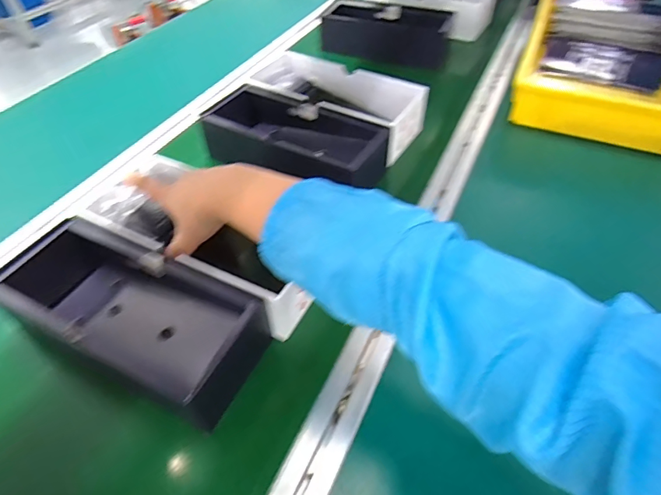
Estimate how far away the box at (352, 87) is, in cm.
68.0
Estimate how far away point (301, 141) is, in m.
0.583
